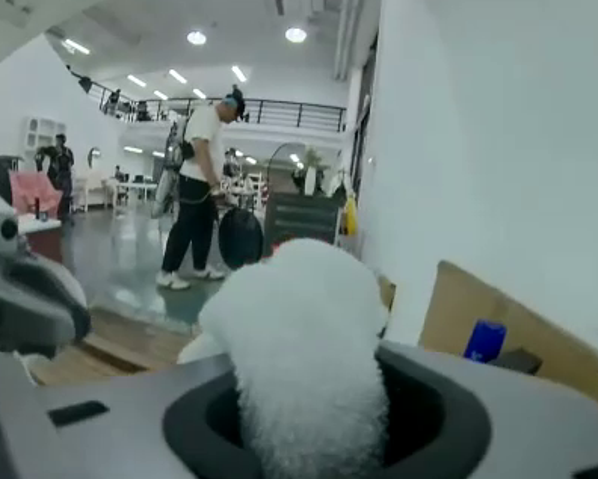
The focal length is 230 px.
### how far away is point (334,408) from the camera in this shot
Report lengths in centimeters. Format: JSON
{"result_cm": 7.6}

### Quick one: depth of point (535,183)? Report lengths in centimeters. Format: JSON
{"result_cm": 29.3}

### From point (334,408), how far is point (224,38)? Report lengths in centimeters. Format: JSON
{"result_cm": 739.1}

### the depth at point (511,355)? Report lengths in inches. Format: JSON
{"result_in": 8.8}

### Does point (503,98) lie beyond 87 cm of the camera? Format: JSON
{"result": false}

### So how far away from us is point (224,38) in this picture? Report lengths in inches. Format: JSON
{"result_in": 184.8}

